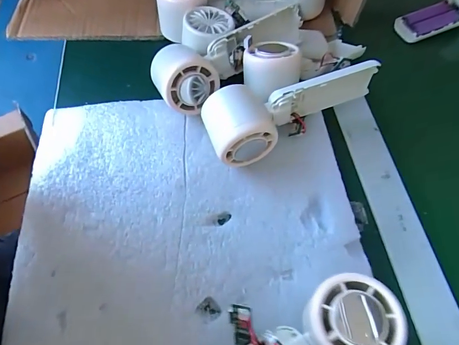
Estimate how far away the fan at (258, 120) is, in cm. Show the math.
Edge pixels: (212, 144), (378, 61)
True size ≈ 17.2 cm
Size in the image = √((378 - 212)² + (144 - 61)²) = 186 px
Focal length ≈ 340 px
Distance = focal length · true size / size in the image = 340 · 17.2 / 186 = 31.4 cm
